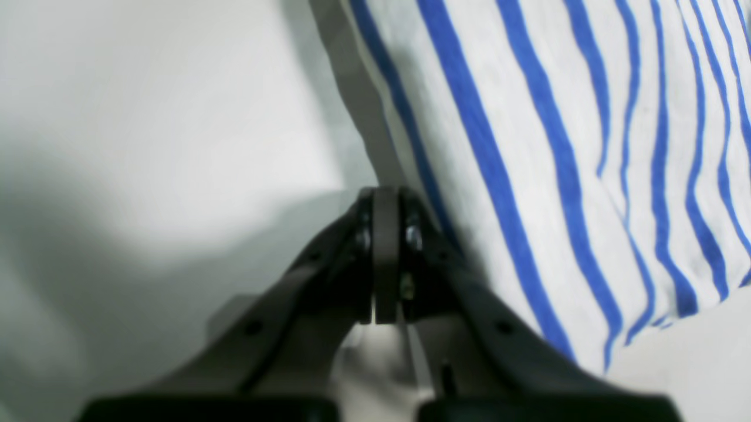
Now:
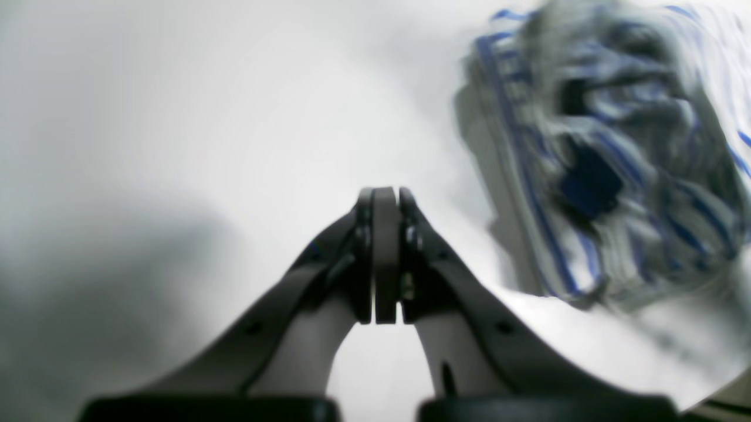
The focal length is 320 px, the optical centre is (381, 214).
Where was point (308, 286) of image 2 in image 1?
on the gripper
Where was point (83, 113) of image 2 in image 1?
out of view
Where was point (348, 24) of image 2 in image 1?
out of view
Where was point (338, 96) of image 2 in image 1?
[30, 60]
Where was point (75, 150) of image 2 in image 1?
out of view
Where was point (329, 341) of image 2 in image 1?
on the gripper
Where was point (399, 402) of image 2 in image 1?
out of view
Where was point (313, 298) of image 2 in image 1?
on the gripper
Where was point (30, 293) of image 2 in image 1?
out of view
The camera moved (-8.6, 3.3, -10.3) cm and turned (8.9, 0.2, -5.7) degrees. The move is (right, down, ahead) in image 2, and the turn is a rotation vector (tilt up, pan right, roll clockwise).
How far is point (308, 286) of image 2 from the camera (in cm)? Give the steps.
Match in image 1: it moves with the camera, so can't triangulate
Estimated depth ≈ 7.5 cm
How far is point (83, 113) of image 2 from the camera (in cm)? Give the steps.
Match in image 1: out of view, so can't triangulate
Estimated depth ≈ 18.9 cm
